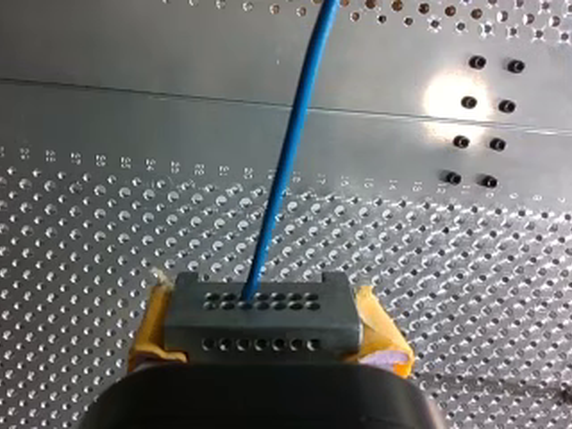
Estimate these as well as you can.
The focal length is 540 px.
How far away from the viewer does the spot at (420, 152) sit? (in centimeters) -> approximately 44.5 cm
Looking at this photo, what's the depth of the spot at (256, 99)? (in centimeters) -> approximately 42.4 cm
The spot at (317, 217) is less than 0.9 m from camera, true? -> yes
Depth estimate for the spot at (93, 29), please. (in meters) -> approximately 0.402 m
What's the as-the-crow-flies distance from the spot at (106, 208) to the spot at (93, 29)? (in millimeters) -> approximately 139 mm
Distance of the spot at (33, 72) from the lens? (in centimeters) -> approximately 40.7 cm
